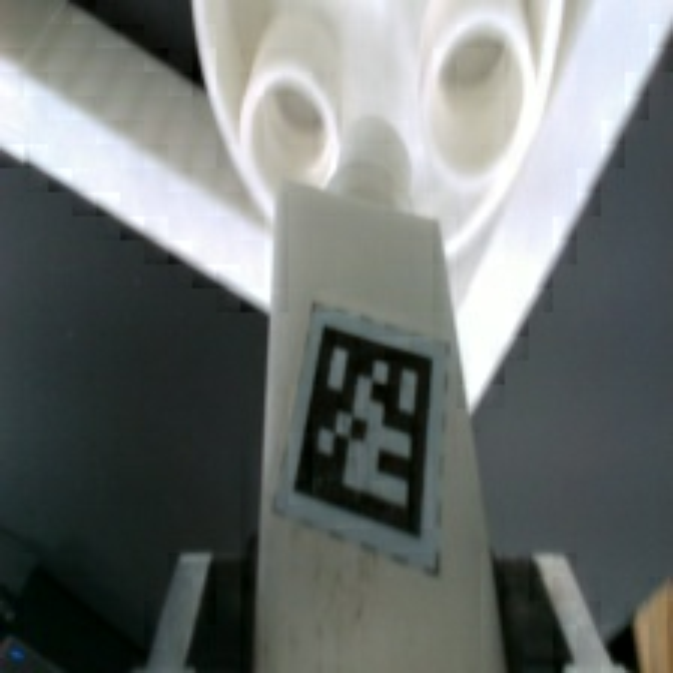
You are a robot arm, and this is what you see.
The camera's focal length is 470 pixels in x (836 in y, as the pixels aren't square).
Input: Is the distance from the camera to the seat at <286, 121> greater than the distance to point <617, 617>? (yes/no)
Output: no
Input: What's farther from the viewpoint: point <103, 97> or point <488, 458>?
Output: point <488, 458>
Input: is point <446, 184> further away than 60 mm from cam
(yes/no)
Output: yes
Input: Give the depth of point <175, 211> relative to the camera. Report lengths in mm.
Output: 164
Input: Could you estimate how far point <509, 521> is from the camera, in mm?
Output: 261
Input: Estimate the camera's range to point <443, 82>. Report lengths in mm.
Output: 156
